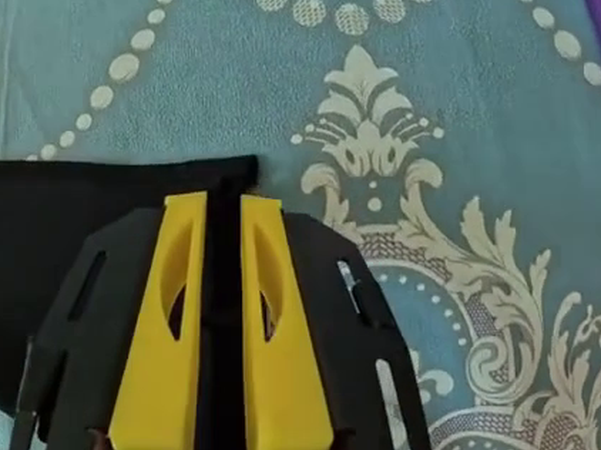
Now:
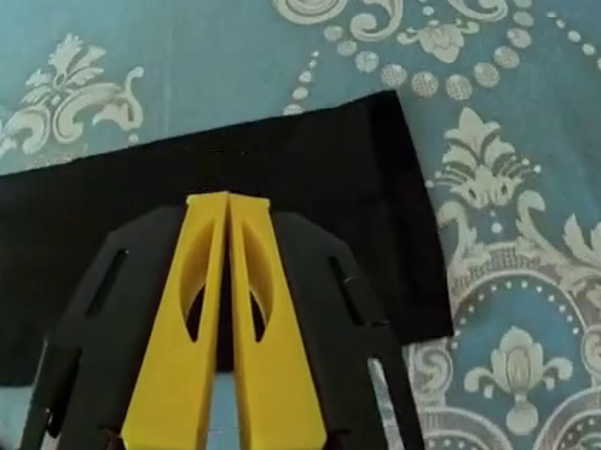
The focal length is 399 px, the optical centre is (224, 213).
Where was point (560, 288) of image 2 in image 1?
[448, 288]
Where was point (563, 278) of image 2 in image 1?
[453, 276]
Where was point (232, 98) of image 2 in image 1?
[78, 20]
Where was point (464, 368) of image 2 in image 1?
hidden
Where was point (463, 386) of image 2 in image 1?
hidden
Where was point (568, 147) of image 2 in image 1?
[483, 110]
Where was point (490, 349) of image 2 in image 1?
hidden
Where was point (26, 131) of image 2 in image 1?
out of view
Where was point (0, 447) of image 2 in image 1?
out of view
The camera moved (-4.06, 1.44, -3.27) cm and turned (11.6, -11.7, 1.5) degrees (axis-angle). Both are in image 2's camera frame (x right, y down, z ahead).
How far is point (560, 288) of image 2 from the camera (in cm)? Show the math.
Same point in image 1: (448, 288)
Lens distortion: too large to triangulate
Depth ≈ 13.5 cm
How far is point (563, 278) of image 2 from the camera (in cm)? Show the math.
Same point in image 1: (453, 276)
Lens distortion: too large to triangulate
Depth ≈ 13.6 cm
